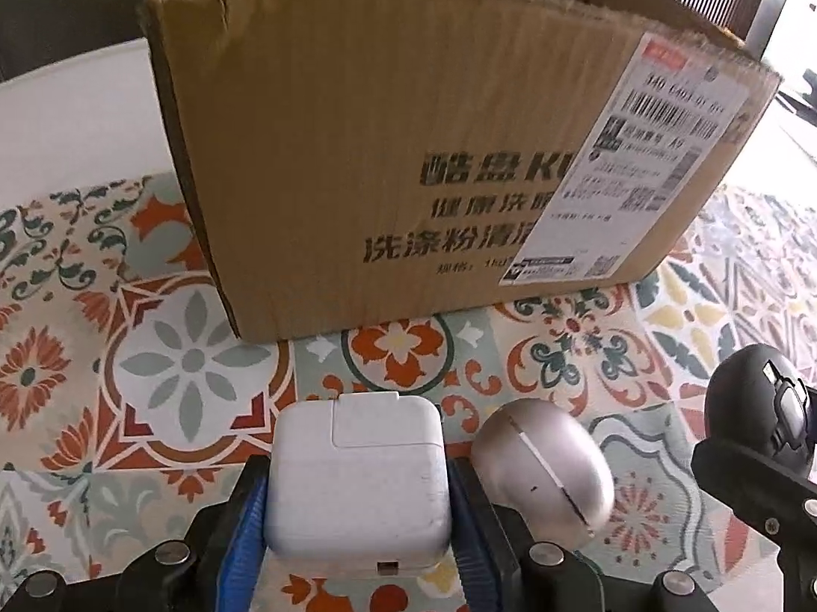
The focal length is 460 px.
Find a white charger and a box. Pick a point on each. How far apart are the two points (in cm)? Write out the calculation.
White charger: pixel (356, 480), depth ~ 10.3 cm
Box: pixel (410, 116), depth ~ 10.9 cm
Difference across the image ~ 9.3 cm
Depth difference = 10.9 - 10.3 = 0.6 cm
Straight-line distance = sqrt(difference across the image**2 + depth difference**2) = sqrt(9.3**2 + 0.6**2) = 9.3 cm
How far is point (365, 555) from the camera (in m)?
0.10
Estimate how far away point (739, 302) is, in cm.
23.5
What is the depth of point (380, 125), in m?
0.11
